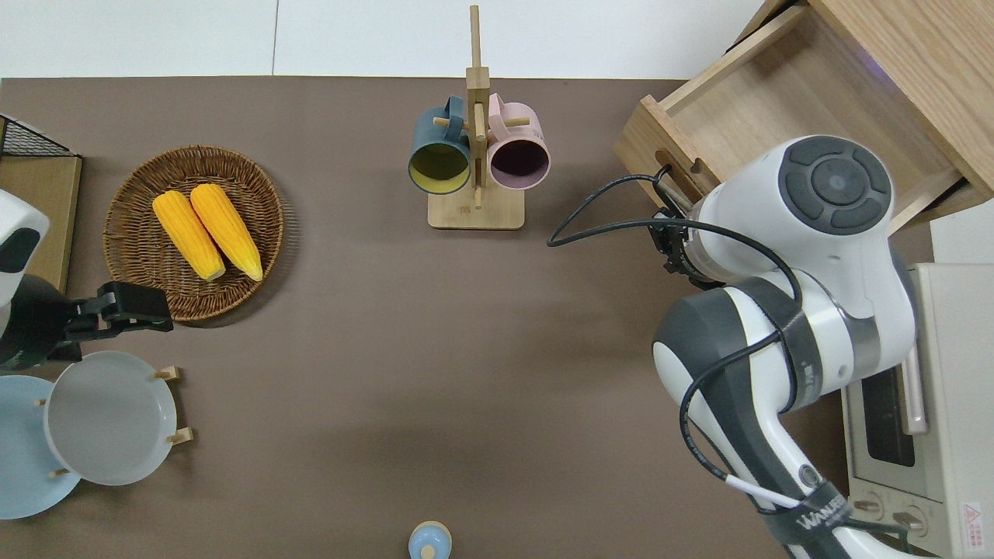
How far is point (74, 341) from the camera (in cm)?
43.1
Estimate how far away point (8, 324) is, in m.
0.363
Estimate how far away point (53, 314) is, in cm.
39.5
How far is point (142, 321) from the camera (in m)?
0.473
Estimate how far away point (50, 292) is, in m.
0.399
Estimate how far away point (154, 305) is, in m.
0.471
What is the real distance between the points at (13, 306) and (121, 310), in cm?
6.8
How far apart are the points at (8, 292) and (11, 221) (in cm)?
4.6
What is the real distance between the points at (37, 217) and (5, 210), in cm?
1.6
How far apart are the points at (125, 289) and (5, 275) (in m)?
0.094
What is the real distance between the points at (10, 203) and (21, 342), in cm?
9.8
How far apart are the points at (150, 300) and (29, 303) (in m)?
0.099
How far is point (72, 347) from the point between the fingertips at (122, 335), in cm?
4.3
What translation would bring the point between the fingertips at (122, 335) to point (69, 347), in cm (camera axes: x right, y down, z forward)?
-4.0, 1.0, -1.3
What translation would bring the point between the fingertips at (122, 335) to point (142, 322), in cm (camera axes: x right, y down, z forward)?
5.1, -1.6, -4.8
